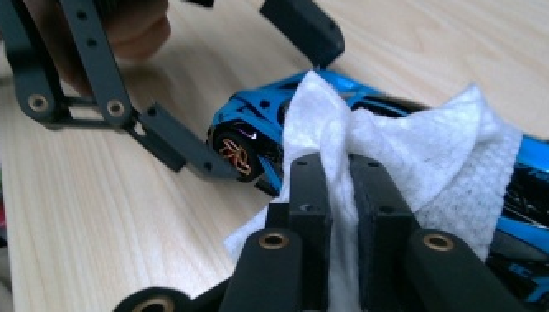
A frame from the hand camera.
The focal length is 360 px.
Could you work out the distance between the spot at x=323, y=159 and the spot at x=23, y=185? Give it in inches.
The vector from the spot at x=323, y=159 to the spot at x=23, y=185 has a length of 7.3 in.

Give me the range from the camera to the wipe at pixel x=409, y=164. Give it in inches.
The z-distance from the camera to the wipe at pixel x=409, y=164 is 4.0 in.

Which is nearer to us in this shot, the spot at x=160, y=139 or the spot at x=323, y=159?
Looking at the spot at x=160, y=139 and the spot at x=323, y=159, what sits nearer the lens is the spot at x=323, y=159.

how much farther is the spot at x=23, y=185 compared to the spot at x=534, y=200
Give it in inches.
The spot at x=23, y=185 is more remote from the camera than the spot at x=534, y=200 by 4.1 in.

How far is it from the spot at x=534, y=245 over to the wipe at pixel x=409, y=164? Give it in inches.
From the spot at x=534, y=245 to the wipe at pixel x=409, y=164 it is 1.8 in.

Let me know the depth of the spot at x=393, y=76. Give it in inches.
The image puts the spot at x=393, y=76 at a depth of 7.5 in.

